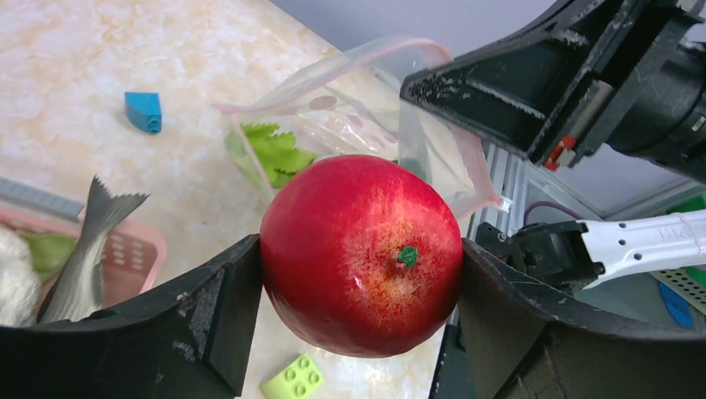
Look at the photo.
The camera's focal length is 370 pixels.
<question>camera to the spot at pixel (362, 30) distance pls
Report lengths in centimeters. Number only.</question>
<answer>64.1</answer>
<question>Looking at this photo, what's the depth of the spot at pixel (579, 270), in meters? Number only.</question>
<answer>0.380</answer>
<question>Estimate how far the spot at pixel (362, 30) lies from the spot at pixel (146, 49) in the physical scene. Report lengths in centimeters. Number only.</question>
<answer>34.6</answer>
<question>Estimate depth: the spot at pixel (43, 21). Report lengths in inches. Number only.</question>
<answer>16.2</answer>
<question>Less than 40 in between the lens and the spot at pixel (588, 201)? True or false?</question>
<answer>true</answer>
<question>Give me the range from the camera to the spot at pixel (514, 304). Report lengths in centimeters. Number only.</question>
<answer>8.6</answer>
